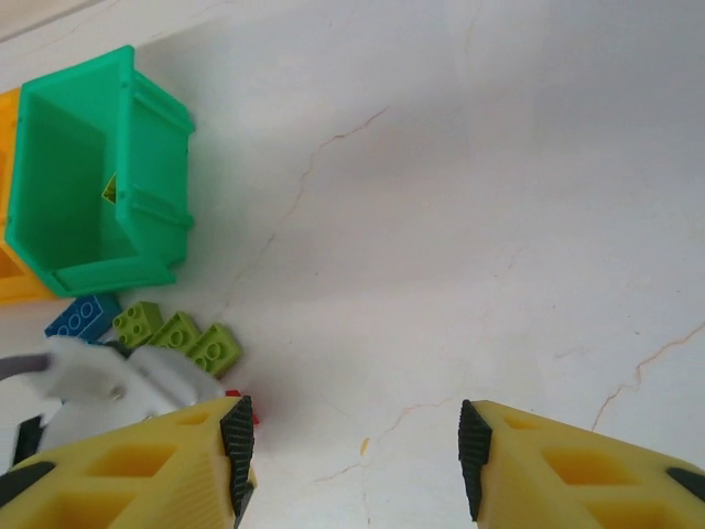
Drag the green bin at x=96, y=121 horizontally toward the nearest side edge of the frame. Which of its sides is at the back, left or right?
right
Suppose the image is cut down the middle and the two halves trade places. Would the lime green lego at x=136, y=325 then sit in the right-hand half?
yes
